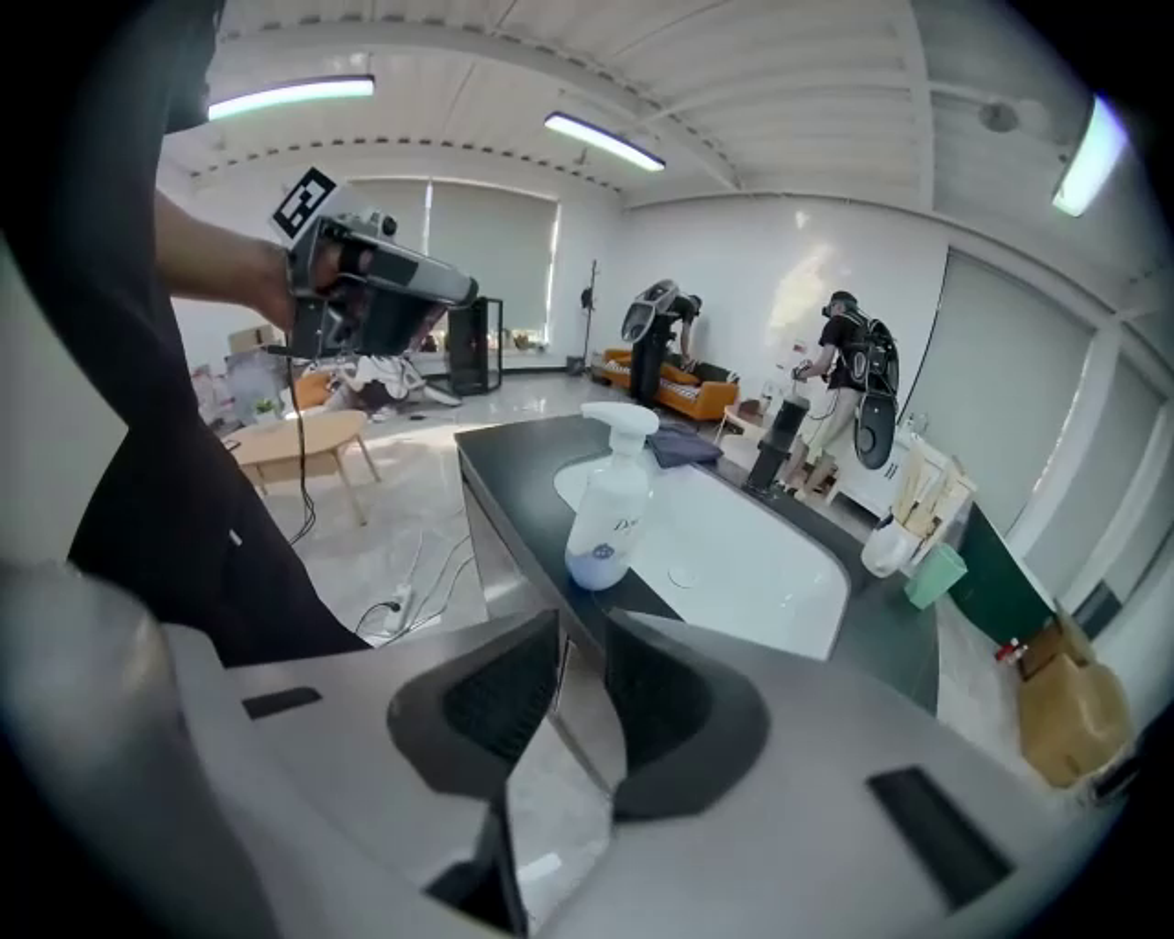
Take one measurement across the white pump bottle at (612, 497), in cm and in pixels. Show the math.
True size ≈ 5.0 cm
Endpoints: (585, 494), (648, 502)
Apparent size = √((648 − 585)² + (502 − 494)²) = 64 px
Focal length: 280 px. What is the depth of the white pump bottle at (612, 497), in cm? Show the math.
Distance = focal length × true size / apparent size = 280 × 5.0 / 64 = 21.9 cm
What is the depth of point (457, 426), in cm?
218.8
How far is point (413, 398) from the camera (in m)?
2.294
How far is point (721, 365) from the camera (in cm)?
299.1
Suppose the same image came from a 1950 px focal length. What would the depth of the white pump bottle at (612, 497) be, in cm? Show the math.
Distance = focal length × true size / apparent size = 1950 × 5.0 / 64 = 152.3 cm
